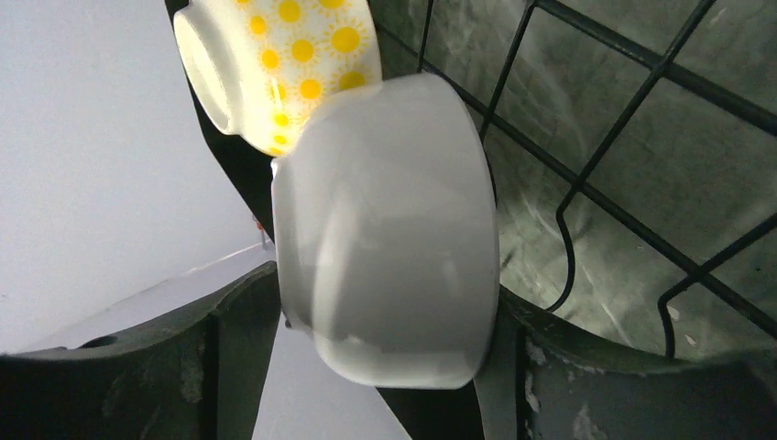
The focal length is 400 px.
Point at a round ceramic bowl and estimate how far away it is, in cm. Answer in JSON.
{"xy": [384, 208], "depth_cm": 9.5}
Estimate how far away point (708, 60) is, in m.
0.095
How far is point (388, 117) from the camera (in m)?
0.104
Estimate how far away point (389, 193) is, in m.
0.096
